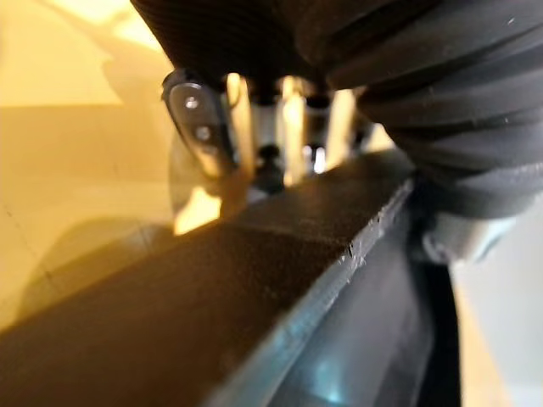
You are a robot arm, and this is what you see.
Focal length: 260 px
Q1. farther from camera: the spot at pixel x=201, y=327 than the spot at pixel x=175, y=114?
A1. No.

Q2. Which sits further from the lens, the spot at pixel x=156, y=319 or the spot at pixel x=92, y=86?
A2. The spot at pixel x=92, y=86.

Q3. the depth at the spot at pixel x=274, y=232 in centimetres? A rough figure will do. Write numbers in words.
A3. Seven centimetres.

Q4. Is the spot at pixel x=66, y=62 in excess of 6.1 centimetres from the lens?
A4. Yes.

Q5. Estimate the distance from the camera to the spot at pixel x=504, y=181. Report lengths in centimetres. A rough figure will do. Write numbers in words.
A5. Seven centimetres.

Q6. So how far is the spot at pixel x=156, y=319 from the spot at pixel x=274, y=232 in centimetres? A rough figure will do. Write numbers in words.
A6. Three centimetres.

